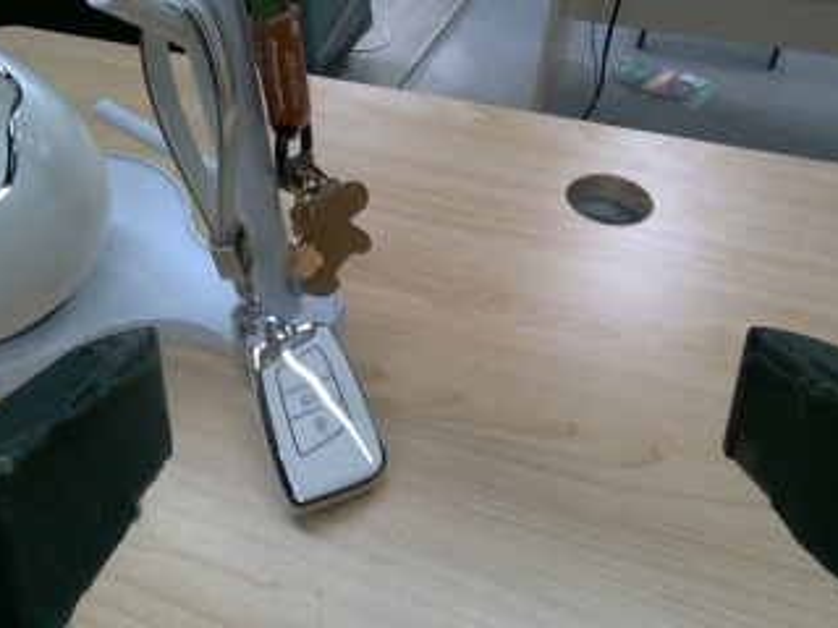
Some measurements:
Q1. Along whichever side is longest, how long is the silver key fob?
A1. Approx. 6.5 cm

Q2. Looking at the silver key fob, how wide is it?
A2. Approx. 3.8 cm

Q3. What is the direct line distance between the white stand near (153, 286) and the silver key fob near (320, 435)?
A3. Approx. 12.3 cm

